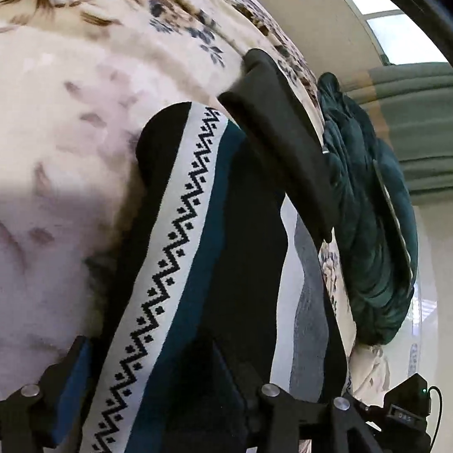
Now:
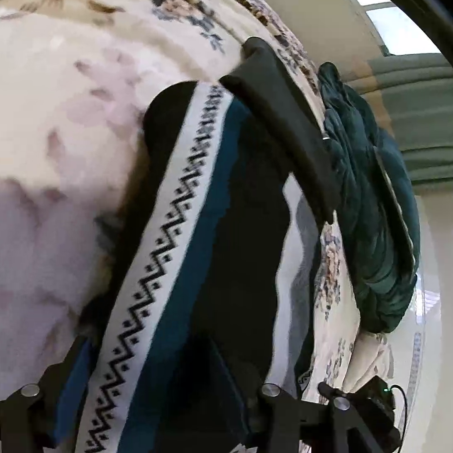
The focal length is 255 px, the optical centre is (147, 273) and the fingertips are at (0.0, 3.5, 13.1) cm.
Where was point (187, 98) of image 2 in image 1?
[182, 120]
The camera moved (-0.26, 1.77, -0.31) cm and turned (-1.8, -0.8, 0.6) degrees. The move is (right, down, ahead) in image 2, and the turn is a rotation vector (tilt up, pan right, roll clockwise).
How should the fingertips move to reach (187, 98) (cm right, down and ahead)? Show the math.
Same point in image 1: (182, 120)
Lens distortion: too large to triangulate
Estimated depth ≈ 13.7 cm
Right of the camera ≈ 2.6 cm
Down from the camera ≈ -11.5 cm
From the fingertips = (right, down, depth) − fingertips = (2.6, -11.5, 13.7) − (0.0, 3.5, 13.1) = (2.6, -15.0, 0.6) cm
Is that point where the fingertips would close? no
